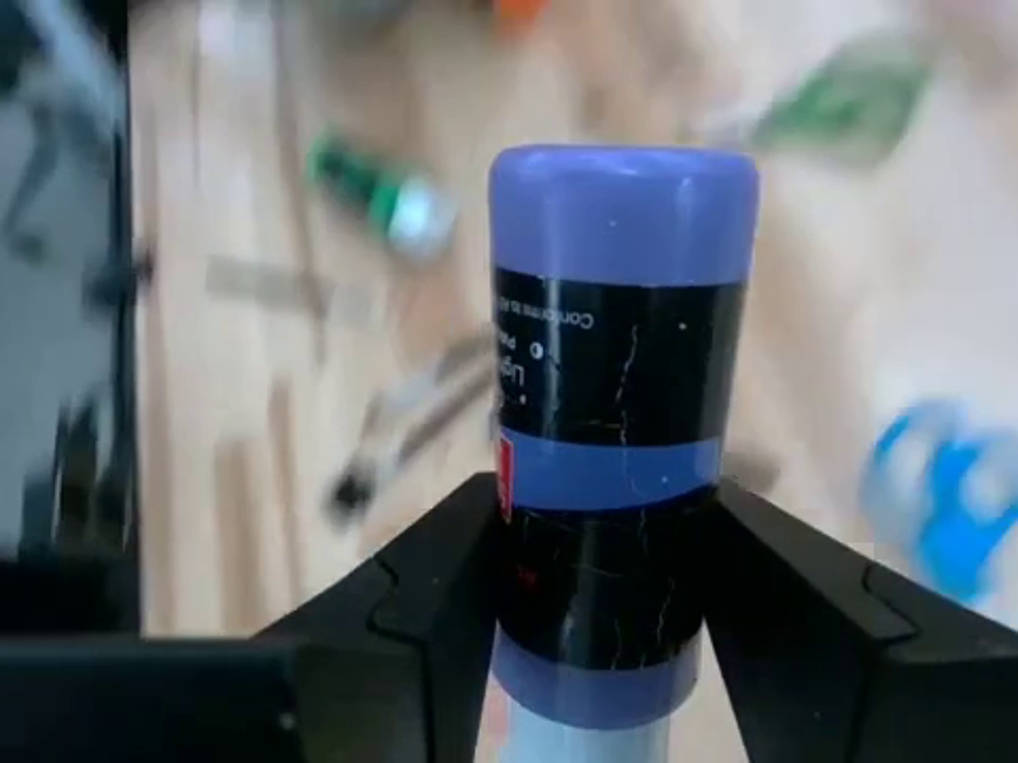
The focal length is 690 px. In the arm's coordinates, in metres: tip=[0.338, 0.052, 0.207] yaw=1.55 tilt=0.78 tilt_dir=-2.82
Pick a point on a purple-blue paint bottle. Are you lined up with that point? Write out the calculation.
Purple-blue paint bottle: at (613, 338)
Spot straight below the gripper: (601, 500)
Offset right in the picture ~ 0.010 m
Offset up in the picture ~ 0.011 m
Picture right, in the arm's axes = (cos(yaw), sin(yaw)) = (cos(1.55), sin(1.55)) = (0.021, 1.000)
Picture up, in the arm's axes = (-sin(yaw), cos(yaw)) = (-1.000, 0.021)
Move = offset right * picture right + offset up * picture up = 0.010 * (0.021, 1.000) + 0.011 * (-1.000, 0.021) = (-0.011, 0.010) m
New position = tip + move = (0.338, 0.052) + (-0.011, 0.010) = (0.327, 0.062) m
Distance to move = sqrt((-0.011)**2 + 0.010**2) = 0.015 m
Lined up (within 0.02 m)? 0.015 < 0.02, so yes
